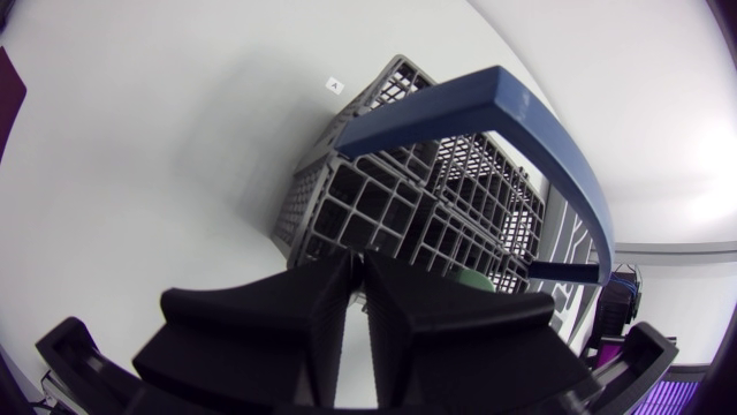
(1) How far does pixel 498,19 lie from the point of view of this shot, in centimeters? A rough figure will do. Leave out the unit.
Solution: 41
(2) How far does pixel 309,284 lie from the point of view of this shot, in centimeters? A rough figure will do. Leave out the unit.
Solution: 6
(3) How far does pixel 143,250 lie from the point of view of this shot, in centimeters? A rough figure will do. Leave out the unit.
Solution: 17
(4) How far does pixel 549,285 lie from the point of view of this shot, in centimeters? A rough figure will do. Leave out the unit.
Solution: 40
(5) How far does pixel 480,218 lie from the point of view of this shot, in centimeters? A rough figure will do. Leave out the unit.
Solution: 17
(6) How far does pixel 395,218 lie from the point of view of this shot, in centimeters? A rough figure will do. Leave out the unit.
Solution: 15
